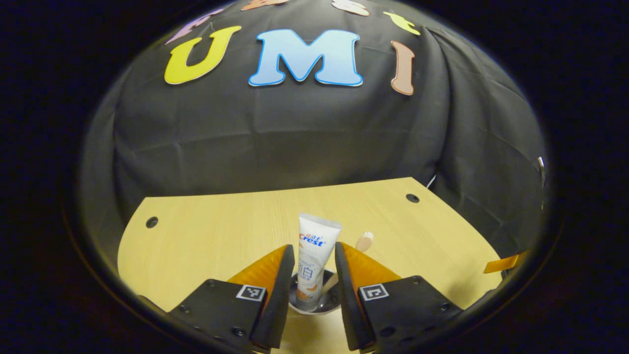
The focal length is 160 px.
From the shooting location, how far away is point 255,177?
53.4 centimetres

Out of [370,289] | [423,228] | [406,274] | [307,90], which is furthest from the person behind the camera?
[307,90]

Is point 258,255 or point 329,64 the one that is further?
point 329,64

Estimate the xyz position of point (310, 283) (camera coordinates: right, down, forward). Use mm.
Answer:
(-5, 130, 139)

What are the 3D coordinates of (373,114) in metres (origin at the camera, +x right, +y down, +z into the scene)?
(0.220, -0.282, 0.521)

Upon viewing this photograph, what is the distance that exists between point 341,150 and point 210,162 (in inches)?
19.00

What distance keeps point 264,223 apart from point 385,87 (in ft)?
2.231

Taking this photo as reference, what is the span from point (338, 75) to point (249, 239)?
0.612 m

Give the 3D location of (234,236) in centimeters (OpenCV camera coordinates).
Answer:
(-19.4, 15.5, 32.0)

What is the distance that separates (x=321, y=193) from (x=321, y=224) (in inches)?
15.23

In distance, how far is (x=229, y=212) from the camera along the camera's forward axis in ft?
1.292

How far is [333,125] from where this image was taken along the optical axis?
0.516 metres

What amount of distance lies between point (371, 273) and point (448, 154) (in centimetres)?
88.4

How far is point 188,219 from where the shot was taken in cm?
33.3

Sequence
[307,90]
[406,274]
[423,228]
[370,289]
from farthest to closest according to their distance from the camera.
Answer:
1. [307,90]
2. [423,228]
3. [406,274]
4. [370,289]

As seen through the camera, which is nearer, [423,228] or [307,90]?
[423,228]

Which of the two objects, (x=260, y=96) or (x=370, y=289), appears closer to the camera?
(x=370, y=289)

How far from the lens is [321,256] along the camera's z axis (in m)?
0.130

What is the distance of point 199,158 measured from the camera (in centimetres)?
44.5

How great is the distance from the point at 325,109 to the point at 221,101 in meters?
0.350

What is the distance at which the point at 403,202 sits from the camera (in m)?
0.485

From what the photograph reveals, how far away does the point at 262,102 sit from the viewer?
0.424m

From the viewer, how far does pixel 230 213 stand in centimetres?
39.2
